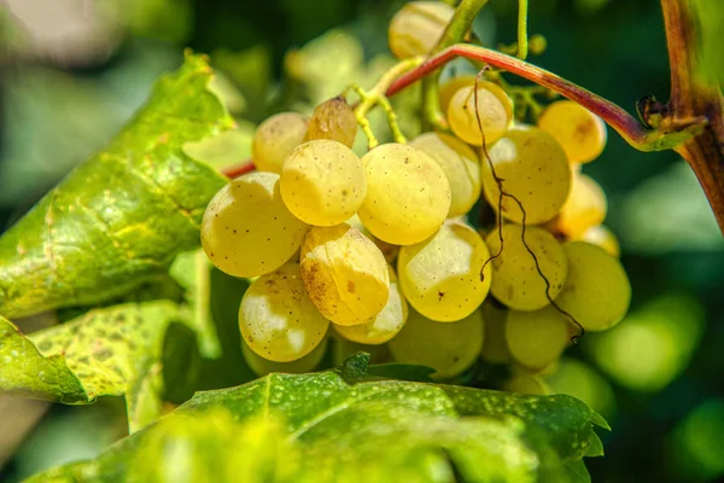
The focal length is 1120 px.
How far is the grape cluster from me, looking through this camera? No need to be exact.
0.18 m

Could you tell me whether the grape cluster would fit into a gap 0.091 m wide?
yes

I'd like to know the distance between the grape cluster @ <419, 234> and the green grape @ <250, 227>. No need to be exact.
0.03 m

